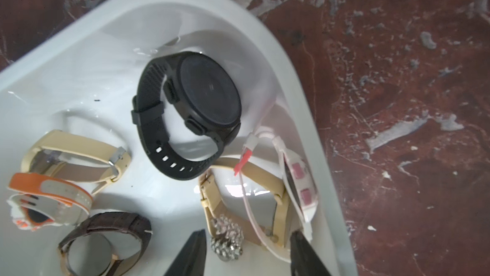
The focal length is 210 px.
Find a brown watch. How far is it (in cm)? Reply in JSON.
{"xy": [100, 267], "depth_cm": 18.8}
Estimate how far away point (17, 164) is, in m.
0.169
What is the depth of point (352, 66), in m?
0.121
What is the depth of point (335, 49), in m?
0.120
